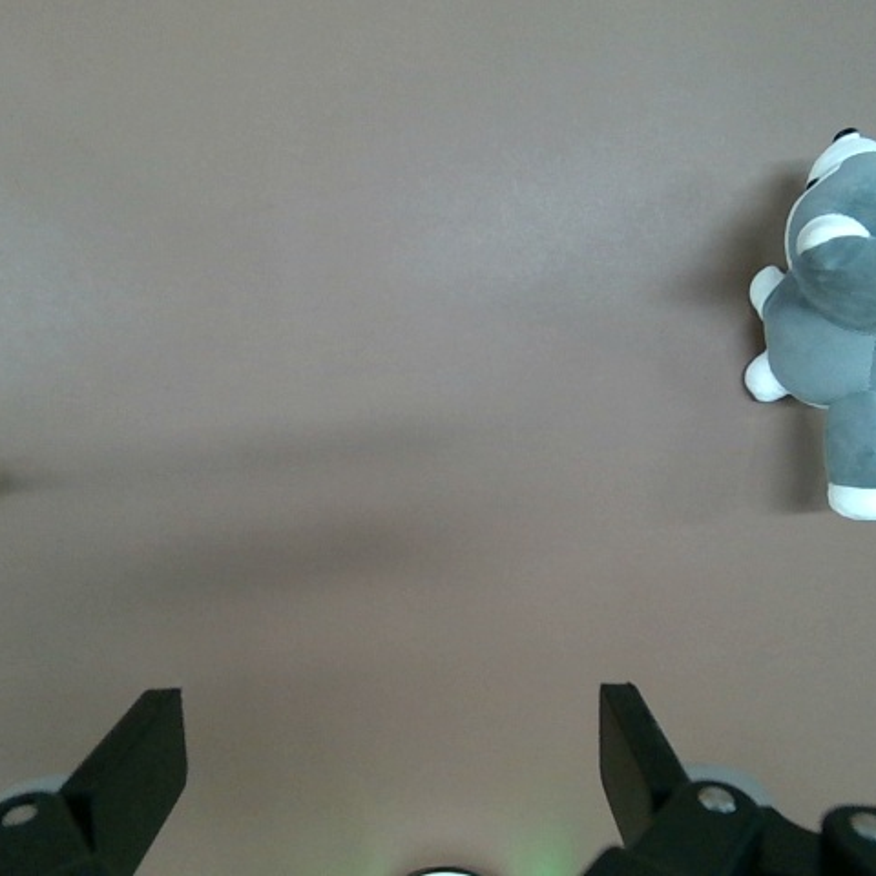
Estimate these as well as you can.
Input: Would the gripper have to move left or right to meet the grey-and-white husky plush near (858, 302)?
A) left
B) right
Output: B)
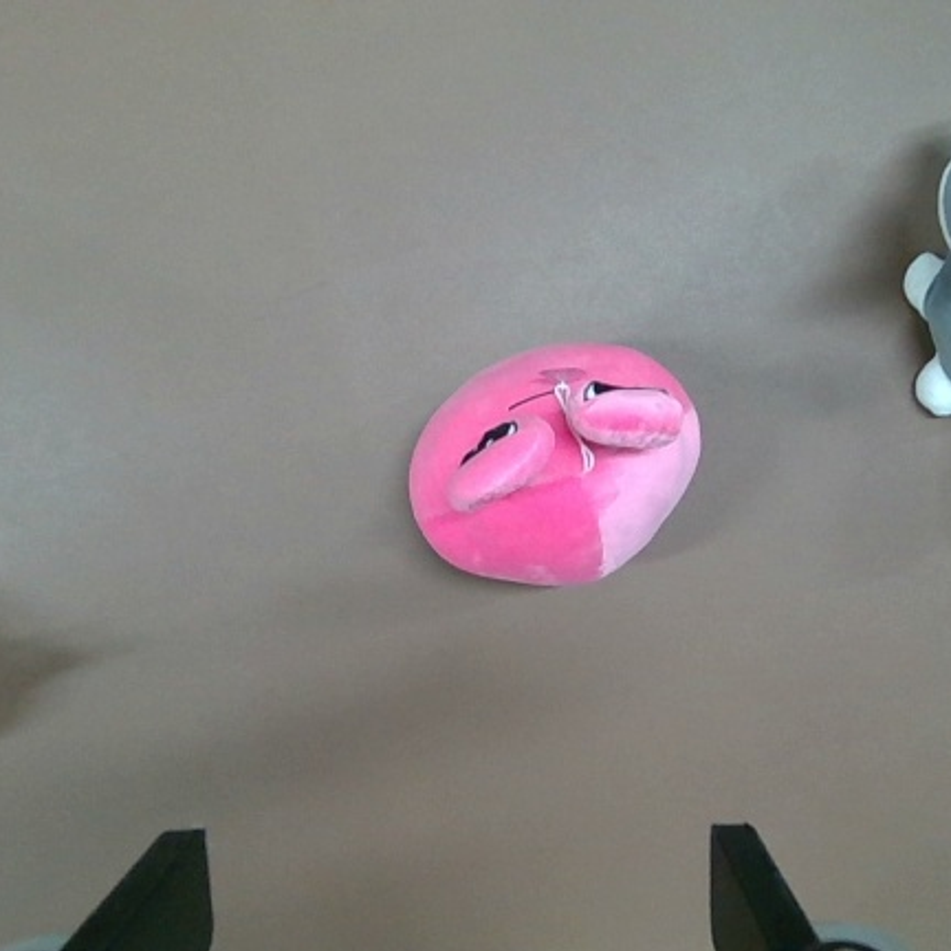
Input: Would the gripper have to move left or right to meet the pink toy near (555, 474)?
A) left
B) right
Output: B)
